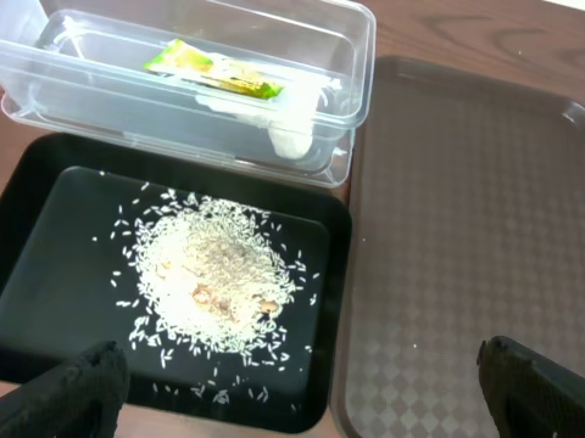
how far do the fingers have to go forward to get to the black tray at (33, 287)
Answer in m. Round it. 0.18 metres forward.
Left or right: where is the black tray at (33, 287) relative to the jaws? The answer is left.
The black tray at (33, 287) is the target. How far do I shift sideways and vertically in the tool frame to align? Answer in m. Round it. The gripper should go 0.21 metres left and 0.11 metres down.
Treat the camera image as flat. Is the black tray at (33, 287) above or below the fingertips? In the camera image, the black tray at (33, 287) is above the fingertips.
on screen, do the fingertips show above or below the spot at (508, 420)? The fingertips appear above the spot at (508, 420) in the camera image.
